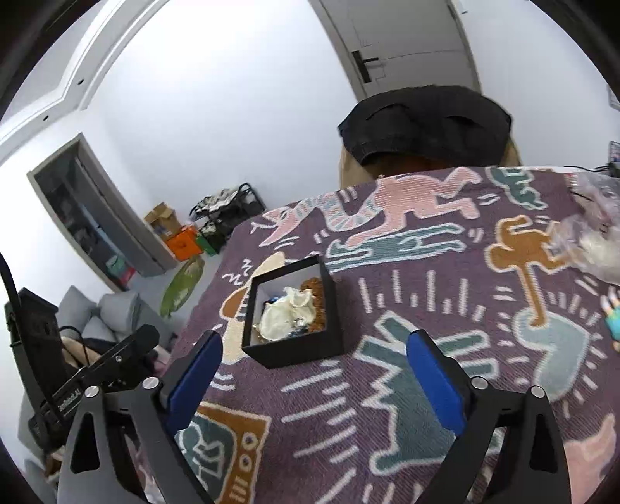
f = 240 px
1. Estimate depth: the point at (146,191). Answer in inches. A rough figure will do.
79in.
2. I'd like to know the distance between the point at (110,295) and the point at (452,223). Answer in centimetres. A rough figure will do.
222cm.
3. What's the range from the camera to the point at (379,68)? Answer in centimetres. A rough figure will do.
106cm.
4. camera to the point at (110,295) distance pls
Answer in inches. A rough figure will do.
56in.
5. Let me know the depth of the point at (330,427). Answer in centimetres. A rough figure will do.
20cm.
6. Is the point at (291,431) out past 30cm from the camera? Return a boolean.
False
